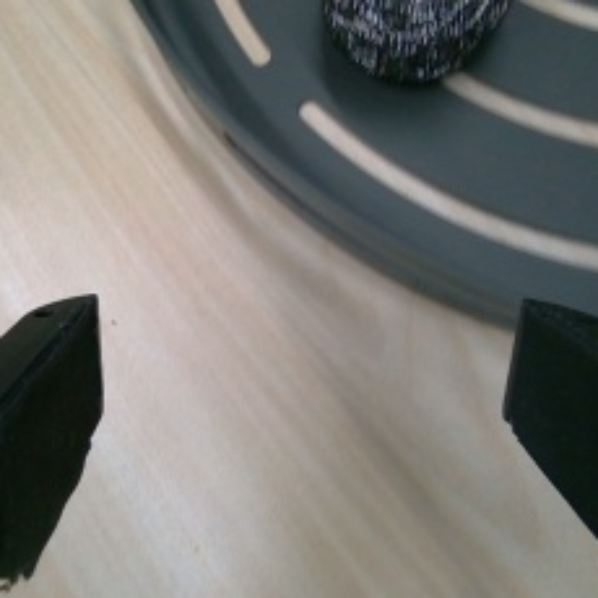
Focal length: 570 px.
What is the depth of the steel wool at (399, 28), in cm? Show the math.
Real size ≈ 5.1 cm
Endpoints: (328, 28), (495, 28)
Apparent size = 495 − 328 = 167 px
Depth = focal length × real size ÷ apparent size = 570 × 5.1 ÷ 167 = 17.4 cm
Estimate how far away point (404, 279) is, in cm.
18.6
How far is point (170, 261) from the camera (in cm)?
19.9
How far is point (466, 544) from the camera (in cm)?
17.3
